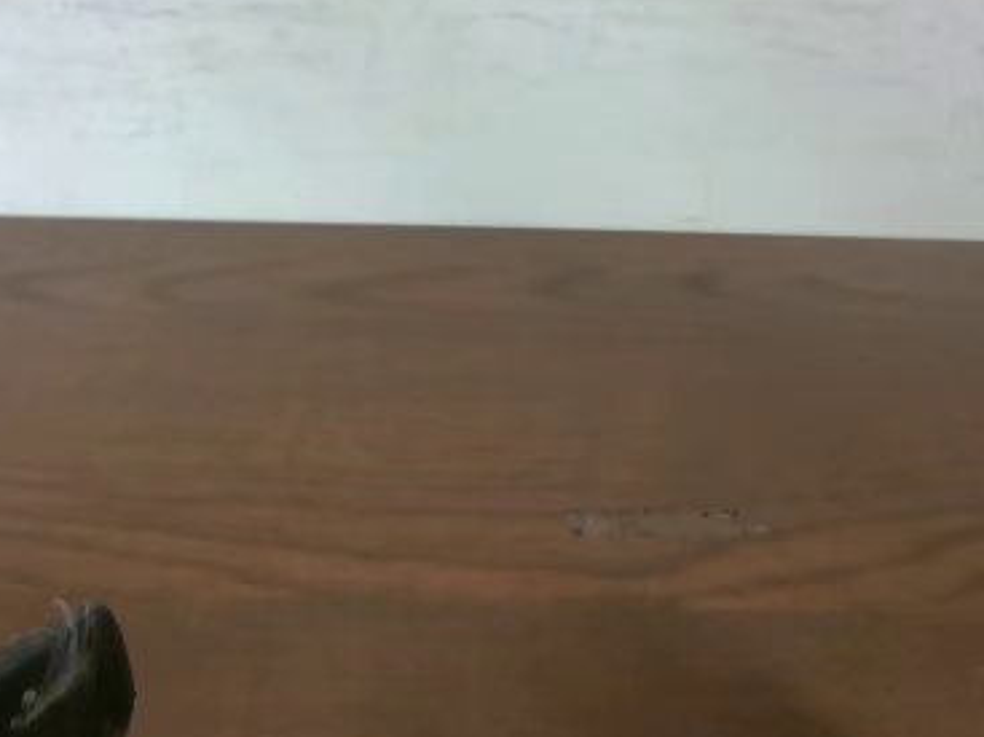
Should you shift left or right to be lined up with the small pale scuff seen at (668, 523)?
That's right.
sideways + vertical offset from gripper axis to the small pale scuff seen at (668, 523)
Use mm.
Move 47 millimetres right and 132 millimetres down.
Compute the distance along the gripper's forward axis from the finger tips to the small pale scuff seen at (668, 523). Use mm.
229 millimetres from the fingertips.
